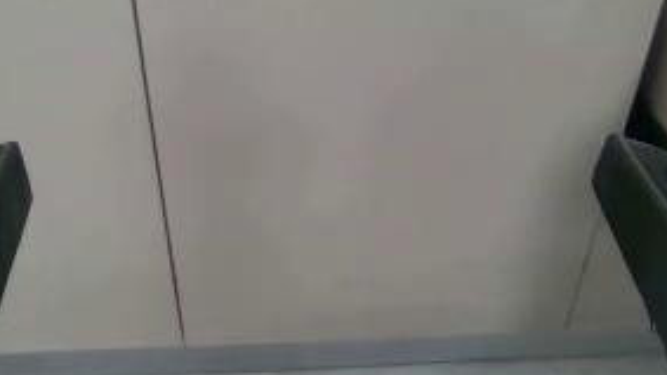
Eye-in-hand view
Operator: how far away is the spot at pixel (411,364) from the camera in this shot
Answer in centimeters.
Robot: About 94.9 cm
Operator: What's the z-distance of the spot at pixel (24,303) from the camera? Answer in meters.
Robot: About 0.755 m
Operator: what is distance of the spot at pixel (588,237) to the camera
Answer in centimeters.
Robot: About 77.5 cm
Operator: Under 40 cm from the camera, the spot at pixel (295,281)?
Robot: No
